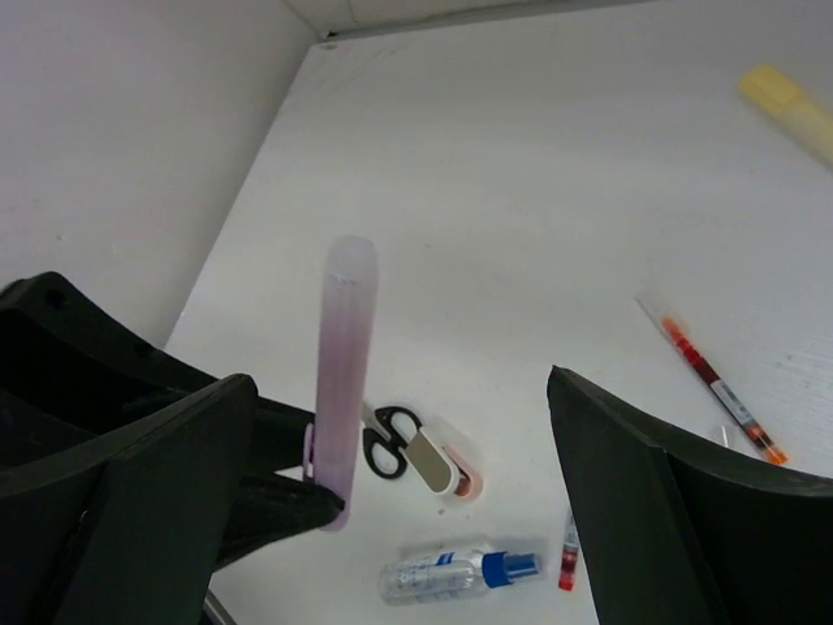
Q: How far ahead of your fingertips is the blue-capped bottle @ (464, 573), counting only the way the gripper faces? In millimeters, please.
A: About 11 millimeters
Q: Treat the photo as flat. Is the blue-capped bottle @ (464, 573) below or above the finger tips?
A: Below
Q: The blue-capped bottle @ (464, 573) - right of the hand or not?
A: Yes
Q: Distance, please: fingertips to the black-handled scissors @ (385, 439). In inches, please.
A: About 13.0 inches
